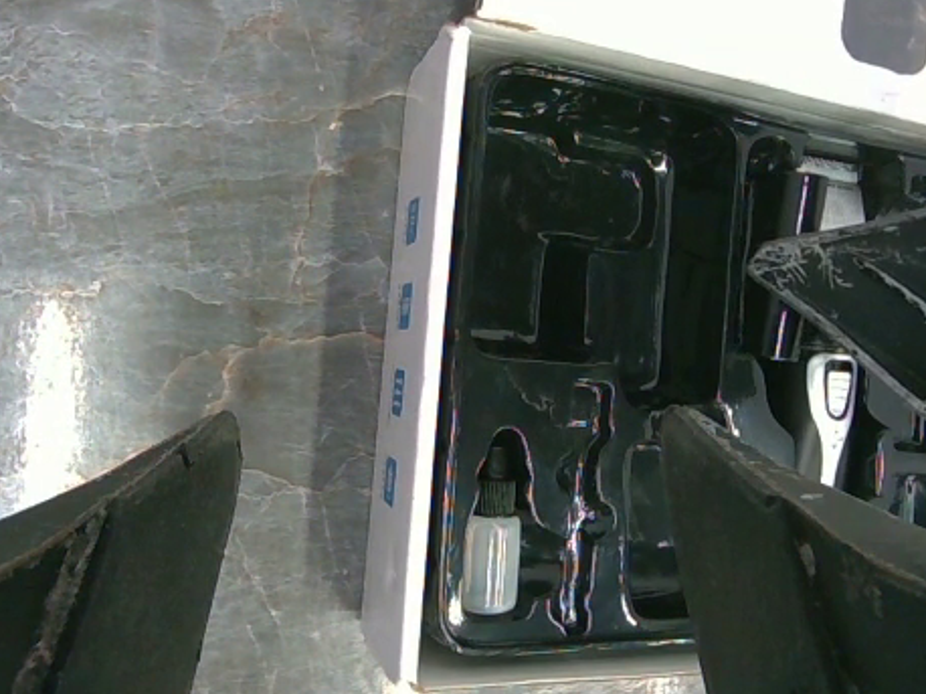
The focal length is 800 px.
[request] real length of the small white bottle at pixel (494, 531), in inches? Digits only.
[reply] 2.1
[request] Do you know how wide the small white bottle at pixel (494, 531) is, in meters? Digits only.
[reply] 0.019
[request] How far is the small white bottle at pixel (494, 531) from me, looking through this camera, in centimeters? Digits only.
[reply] 25.7
